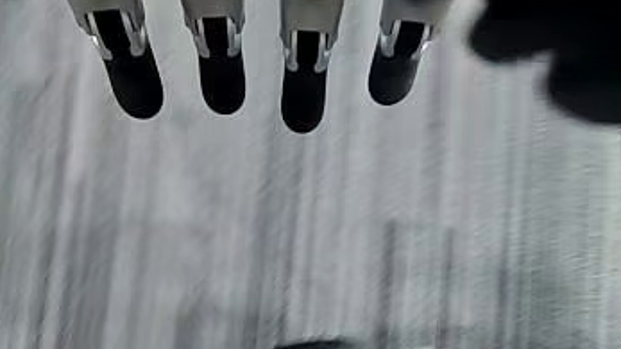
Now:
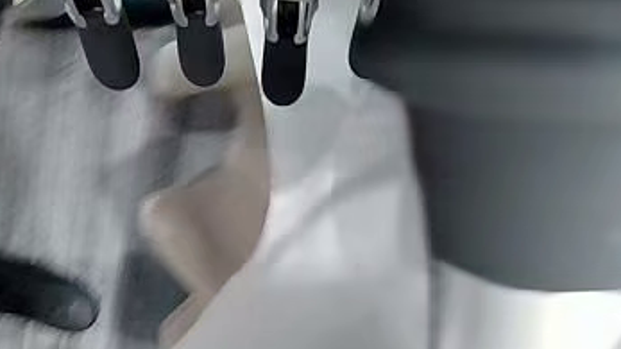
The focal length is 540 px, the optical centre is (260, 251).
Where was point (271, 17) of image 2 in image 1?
on the gripper
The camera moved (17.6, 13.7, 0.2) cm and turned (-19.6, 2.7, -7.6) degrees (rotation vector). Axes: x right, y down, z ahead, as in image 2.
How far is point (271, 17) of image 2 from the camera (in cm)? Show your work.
Same point in image 1: it moves with the camera, so can't triangulate
Estimated depth: about 13.5 cm
